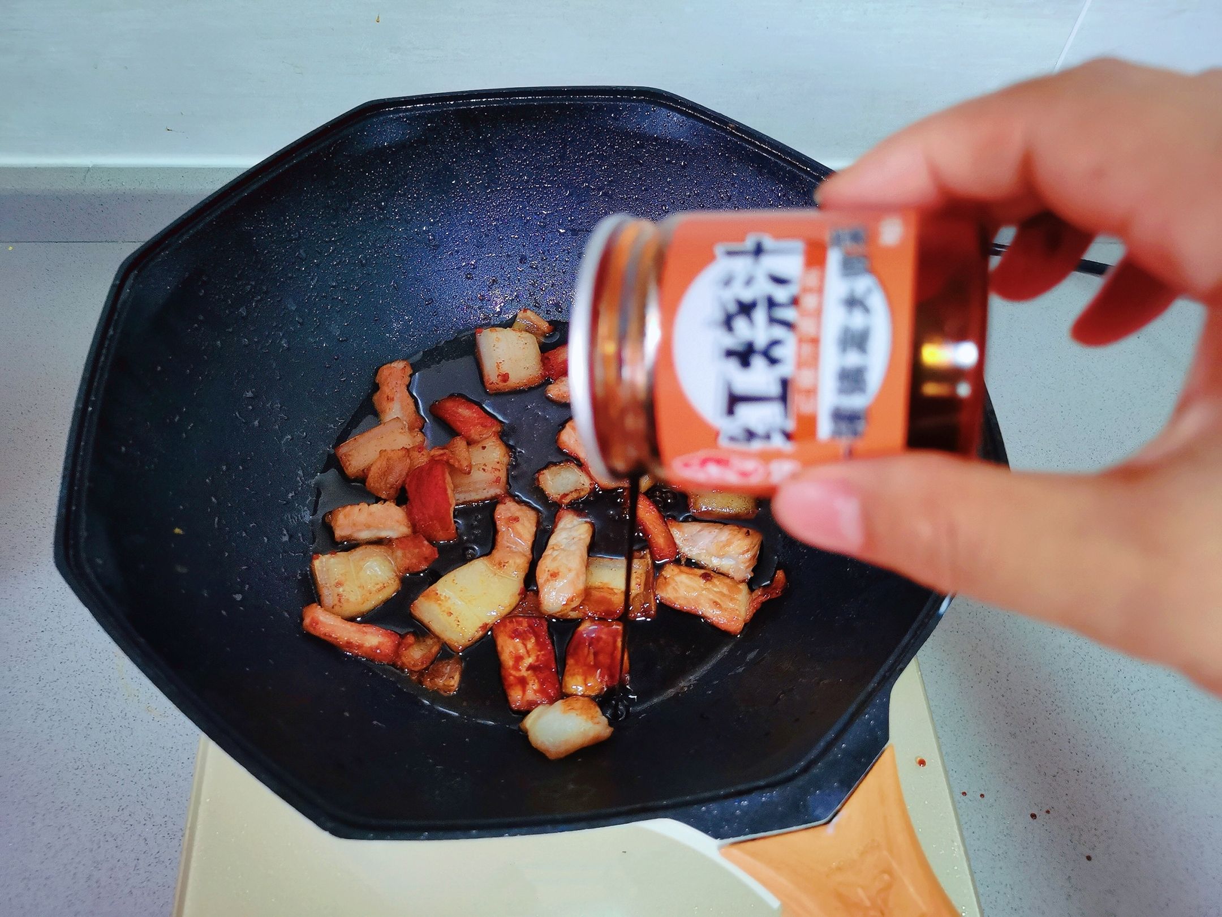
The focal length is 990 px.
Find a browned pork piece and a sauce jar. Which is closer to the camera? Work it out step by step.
Browned pork piece: at (482, 582), depth ≈ 33.2 cm
Sauce jar: at (777, 341), depth ≈ 18.5 cm
Comparison: 18.5 < 33.2
Closer to the camera: sauce jar
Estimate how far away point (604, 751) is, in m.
0.30
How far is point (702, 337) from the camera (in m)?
0.19
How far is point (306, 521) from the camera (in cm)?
35.3
